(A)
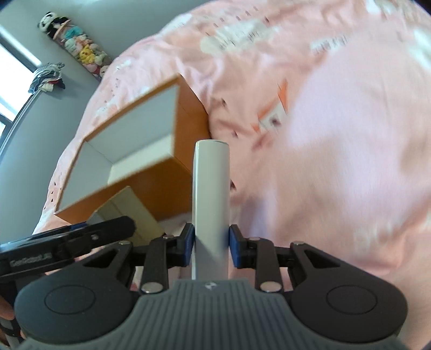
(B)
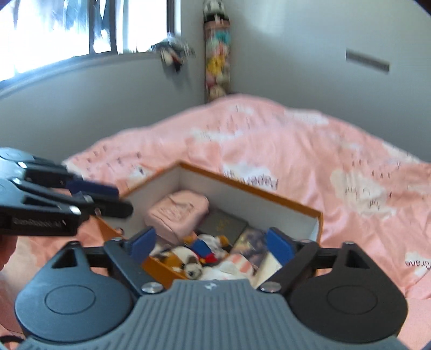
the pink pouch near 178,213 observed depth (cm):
37.0
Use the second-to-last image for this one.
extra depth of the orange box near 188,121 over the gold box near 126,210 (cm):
8.7
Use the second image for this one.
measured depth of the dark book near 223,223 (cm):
38.6
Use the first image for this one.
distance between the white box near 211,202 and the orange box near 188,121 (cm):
18.7
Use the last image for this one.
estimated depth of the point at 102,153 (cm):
60.0
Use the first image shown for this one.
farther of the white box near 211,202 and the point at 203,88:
point at 203,88
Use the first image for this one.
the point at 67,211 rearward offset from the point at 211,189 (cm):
14.5
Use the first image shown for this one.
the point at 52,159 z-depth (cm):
128.7
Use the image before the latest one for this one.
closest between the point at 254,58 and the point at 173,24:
point at 254,58
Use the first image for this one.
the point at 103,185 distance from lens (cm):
45.3
